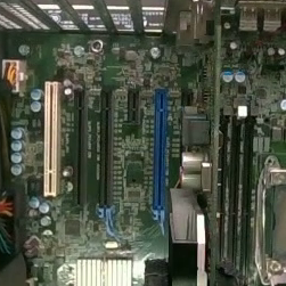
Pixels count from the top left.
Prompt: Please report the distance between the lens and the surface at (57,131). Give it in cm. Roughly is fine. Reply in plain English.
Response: I'd say 34 cm.

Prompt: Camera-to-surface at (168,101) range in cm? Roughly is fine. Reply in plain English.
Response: Depth: 35 cm.

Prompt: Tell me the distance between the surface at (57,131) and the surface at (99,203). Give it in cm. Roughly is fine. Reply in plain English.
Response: Best guess: 6 cm.

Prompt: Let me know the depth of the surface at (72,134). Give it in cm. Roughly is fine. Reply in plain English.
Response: Looks like 35 cm.

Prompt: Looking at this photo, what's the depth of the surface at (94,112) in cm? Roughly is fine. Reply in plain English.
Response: The depth is 35 cm.

